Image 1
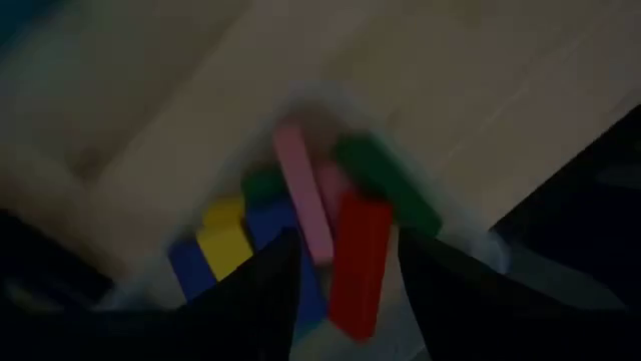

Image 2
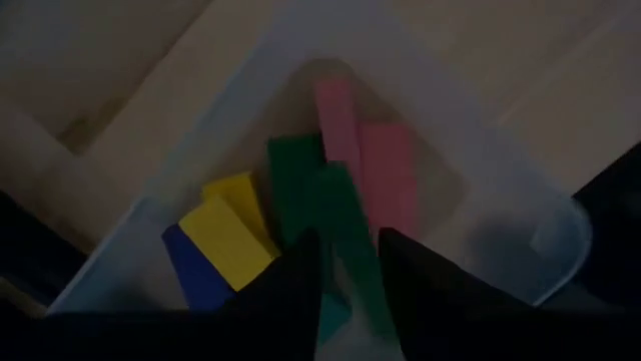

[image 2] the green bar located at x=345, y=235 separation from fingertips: 3.9 centimeters
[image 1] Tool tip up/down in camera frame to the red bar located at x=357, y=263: down
